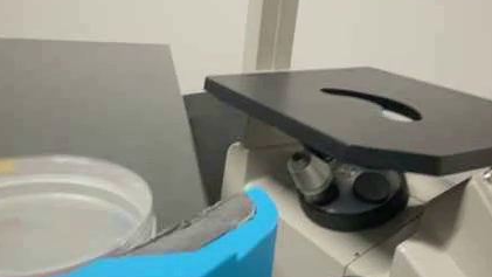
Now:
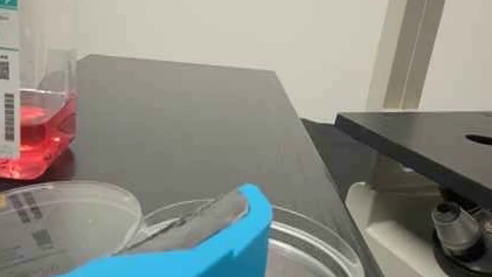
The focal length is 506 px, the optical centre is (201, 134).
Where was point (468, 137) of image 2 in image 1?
[322, 90]
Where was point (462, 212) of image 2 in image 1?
[314, 159]
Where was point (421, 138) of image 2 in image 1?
[276, 94]
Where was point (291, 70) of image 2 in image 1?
[198, 46]
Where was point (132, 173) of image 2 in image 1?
out of view
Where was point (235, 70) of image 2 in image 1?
[126, 45]
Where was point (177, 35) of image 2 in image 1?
[78, 16]
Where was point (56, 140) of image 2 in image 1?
out of view
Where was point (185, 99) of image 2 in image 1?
[63, 75]
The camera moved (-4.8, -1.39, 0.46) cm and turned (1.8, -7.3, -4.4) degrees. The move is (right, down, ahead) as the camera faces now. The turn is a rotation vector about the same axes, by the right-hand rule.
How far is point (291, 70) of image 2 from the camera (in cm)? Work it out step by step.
Match in image 1: (198, 46)
Lens distortion: small
With the camera's turn undone = (198, 46) rotated by (-1.8, 7.3, 4.4) degrees = (269, 64)
Parallax in x = 269 - 291 = -22 px
Pixels from centre = 269 - 201 = 68 px
Depth = (focal length * move right - pixels from centre * move ahead) / parallax = (506 * (-4.8) - 68 * 0.46) / (-22) = (-2428.8 - 31.28) / (-22) = -2460.08 / (-22) = 111.8 cm
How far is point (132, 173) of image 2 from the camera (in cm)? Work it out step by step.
Match in image 1: out of view, so can't triangulate
Depth: about 30.7 cm
